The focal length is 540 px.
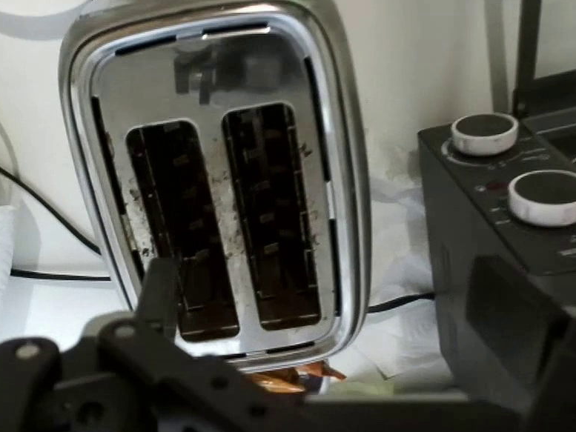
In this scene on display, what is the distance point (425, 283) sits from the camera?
53.0 centimetres

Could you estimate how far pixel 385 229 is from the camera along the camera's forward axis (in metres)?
0.501

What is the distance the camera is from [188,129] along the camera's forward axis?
10.49 inches

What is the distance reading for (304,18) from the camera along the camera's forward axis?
9.75 inches

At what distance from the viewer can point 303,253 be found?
0.312 m

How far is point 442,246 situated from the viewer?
0.461 m

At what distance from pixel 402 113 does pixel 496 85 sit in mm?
74

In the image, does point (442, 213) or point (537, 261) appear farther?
point (442, 213)

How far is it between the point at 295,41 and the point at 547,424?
7.95 inches

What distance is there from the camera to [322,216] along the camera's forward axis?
0.294m

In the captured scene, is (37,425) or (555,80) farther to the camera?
(555,80)

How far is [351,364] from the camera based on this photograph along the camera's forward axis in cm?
57.1

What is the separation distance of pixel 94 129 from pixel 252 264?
0.373 ft

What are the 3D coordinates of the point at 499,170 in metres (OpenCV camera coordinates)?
(0.137, -0.030, 0.378)

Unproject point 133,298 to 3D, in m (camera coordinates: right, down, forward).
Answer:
(-0.088, 0.047, 0.303)

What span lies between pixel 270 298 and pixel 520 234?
0.145 metres

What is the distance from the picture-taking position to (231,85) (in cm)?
25.6

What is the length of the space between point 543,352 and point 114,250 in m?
0.218

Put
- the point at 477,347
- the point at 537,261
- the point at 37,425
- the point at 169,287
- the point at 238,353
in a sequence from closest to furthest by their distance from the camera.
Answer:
the point at 37,425 < the point at 169,287 < the point at 537,261 < the point at 238,353 < the point at 477,347

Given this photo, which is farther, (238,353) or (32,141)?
(32,141)

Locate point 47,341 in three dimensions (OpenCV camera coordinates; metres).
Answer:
(-0.048, 0.025, 0.104)

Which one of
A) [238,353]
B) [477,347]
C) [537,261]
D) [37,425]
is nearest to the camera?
[37,425]

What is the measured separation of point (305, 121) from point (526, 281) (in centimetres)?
14.8
